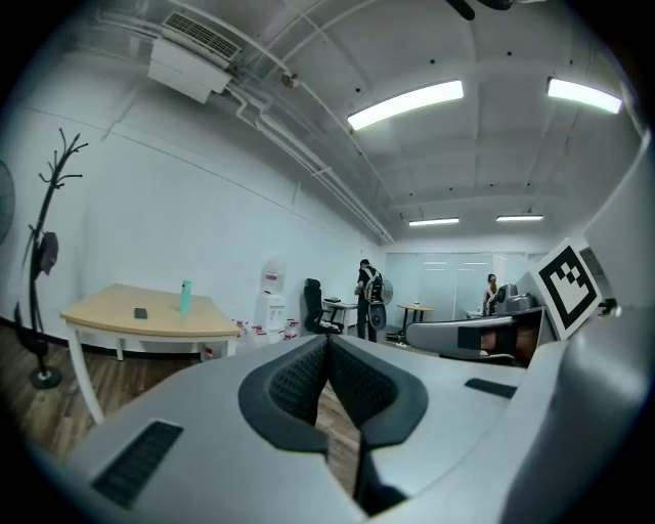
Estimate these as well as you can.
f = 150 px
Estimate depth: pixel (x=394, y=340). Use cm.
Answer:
about 350 centimetres
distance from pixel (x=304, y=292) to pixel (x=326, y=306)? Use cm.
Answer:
about 83 centimetres
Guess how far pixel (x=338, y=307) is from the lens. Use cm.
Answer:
about 313 centimetres
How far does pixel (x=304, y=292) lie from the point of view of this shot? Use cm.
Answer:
about 285 centimetres
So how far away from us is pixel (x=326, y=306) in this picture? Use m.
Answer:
about 3.41 metres
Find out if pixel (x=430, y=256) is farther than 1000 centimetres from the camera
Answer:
no
